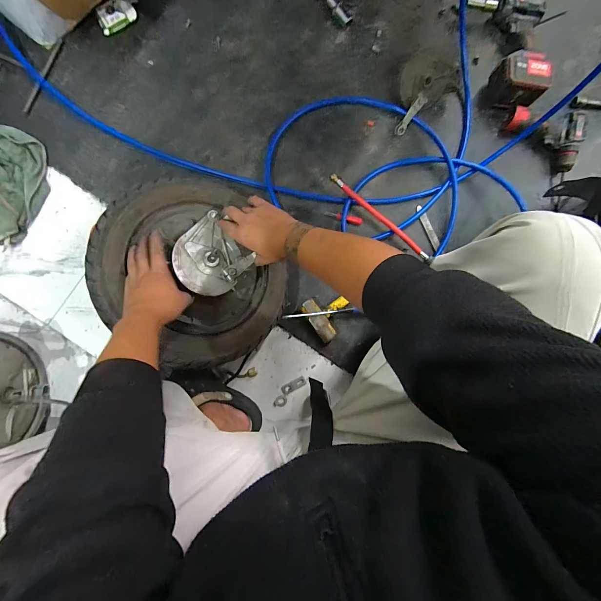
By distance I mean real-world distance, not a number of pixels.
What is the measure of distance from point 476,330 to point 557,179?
2.738ft

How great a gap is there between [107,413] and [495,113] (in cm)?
102.3

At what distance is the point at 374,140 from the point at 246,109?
1.090ft

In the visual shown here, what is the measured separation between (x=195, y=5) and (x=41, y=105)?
0.442 meters

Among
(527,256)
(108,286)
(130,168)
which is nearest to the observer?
(527,256)

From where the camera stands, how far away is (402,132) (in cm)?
74.9

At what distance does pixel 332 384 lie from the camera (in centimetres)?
76.0

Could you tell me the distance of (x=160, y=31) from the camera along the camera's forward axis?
729 mm

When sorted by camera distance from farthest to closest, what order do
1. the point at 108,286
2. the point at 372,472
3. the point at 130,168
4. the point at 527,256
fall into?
the point at 130,168
the point at 108,286
the point at 527,256
the point at 372,472

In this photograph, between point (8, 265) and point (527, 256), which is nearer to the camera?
point (527, 256)

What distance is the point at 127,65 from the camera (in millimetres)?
730

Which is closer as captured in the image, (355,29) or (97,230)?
(97,230)

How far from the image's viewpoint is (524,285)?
0.962ft

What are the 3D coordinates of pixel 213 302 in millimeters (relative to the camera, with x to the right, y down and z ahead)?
(-174, 3, 603)

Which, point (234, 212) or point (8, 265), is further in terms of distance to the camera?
point (8, 265)

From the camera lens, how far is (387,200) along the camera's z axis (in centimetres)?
76.9

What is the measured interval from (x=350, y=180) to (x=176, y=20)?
0.566 m

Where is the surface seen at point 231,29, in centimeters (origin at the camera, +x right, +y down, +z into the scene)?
(-17.0, -66.7, 73.8)

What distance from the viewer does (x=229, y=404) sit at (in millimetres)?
706

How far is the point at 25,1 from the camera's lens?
0.634 m

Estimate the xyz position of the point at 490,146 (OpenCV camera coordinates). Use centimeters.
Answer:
(50.1, -40.7, 79.0)

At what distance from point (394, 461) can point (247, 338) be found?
42.5 centimetres

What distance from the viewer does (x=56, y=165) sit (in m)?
0.721
